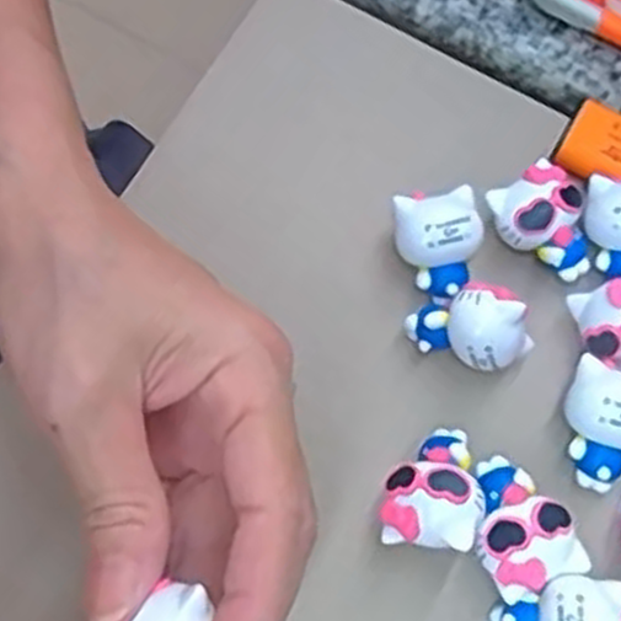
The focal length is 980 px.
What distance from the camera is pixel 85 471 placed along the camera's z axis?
23.1 cm

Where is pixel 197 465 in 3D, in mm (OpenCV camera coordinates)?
(-30, 40, 263)

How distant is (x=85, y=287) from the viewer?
0.765 ft

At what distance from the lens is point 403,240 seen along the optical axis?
29.8 centimetres

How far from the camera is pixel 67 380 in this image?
0.228 m

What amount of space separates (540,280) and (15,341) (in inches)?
6.33

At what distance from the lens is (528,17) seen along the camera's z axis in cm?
33.2

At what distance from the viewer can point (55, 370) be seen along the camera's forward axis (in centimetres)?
22.9

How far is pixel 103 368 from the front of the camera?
229mm

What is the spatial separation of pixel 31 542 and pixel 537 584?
14.0 cm

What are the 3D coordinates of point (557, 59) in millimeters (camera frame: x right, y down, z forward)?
(83, -85, 327)

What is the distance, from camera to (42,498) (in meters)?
0.288

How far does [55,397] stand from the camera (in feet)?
0.749

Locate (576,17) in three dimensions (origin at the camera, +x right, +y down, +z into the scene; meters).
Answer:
(0.088, -0.098, 0.324)
